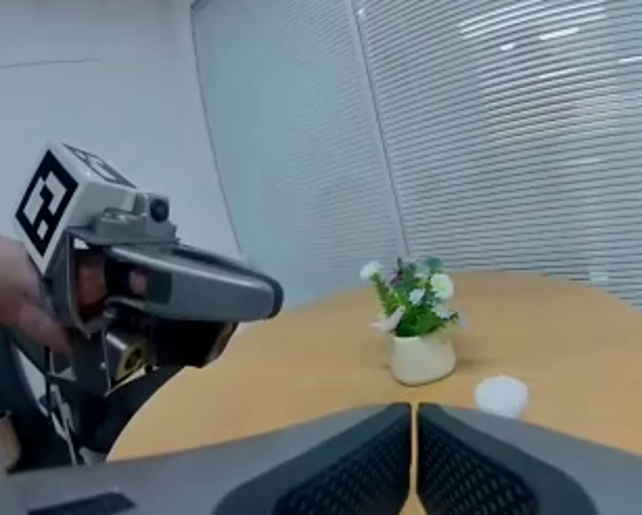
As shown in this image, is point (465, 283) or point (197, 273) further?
point (465, 283)

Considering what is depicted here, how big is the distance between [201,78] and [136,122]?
17.29 inches

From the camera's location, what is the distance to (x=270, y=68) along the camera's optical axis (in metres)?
1.36

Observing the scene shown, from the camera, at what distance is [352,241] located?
1315mm

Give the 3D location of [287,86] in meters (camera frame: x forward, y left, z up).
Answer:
(1.318, 0.175, 0.735)

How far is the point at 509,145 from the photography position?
782 millimetres

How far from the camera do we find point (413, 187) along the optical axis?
3.460ft

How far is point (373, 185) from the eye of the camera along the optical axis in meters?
1.16

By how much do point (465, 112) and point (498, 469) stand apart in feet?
3.33

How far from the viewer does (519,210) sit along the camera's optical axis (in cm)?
81.6

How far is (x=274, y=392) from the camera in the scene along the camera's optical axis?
562 mm

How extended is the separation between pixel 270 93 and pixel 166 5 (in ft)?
4.08

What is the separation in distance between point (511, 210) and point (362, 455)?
0.97 meters

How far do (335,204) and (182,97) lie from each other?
1222mm

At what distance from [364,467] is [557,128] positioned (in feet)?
3.15

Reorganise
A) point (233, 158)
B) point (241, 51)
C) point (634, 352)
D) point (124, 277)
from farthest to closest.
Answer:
point (233, 158) > point (241, 51) > point (634, 352) > point (124, 277)

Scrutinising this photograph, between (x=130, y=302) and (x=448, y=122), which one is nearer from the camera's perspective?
(x=130, y=302)

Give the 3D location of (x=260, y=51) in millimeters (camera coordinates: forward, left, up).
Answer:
(1375, 331, 951)

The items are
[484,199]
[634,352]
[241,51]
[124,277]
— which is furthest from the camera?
[241,51]

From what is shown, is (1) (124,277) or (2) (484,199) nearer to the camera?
(1) (124,277)

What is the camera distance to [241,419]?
1.665 feet

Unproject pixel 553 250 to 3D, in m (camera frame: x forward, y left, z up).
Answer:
(0.774, -0.687, 0.021)

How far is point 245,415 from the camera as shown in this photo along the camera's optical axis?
0.52 metres
